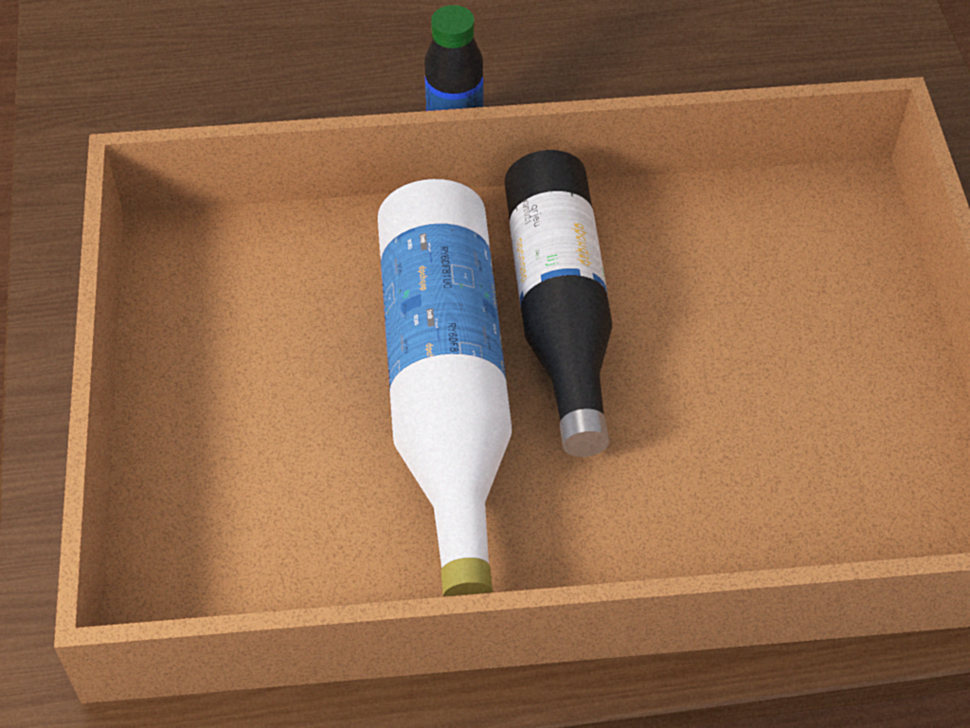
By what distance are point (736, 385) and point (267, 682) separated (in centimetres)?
37.4

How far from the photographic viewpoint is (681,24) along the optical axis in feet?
4.367

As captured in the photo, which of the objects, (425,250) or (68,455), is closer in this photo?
(68,455)

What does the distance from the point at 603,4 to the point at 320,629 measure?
2.087ft

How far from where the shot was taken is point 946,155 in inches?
44.96

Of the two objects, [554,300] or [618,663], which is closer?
[618,663]

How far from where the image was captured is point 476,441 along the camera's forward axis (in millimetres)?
1015

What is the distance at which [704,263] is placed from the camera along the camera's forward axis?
3.869ft

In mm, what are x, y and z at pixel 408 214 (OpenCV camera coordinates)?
(-52, -101, 1112)

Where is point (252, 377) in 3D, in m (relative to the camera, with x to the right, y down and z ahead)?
(-0.159, 0.009, 1.121)

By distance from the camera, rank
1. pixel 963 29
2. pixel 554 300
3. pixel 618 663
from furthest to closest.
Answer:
pixel 963 29
pixel 554 300
pixel 618 663

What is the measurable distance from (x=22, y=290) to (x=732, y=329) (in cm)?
50.6

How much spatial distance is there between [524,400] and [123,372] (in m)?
0.276

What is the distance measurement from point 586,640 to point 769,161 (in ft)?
1.420

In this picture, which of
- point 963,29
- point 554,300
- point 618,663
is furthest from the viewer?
point 963,29

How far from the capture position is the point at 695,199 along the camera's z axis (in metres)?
1.215

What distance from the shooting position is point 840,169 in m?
1.232

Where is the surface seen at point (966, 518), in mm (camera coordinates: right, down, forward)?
(310, 100, 1053)

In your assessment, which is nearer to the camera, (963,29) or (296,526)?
(296,526)

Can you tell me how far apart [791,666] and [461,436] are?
0.245 m

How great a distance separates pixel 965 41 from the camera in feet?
7.286

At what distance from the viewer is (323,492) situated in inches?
42.00

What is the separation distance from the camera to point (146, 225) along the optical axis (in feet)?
3.945
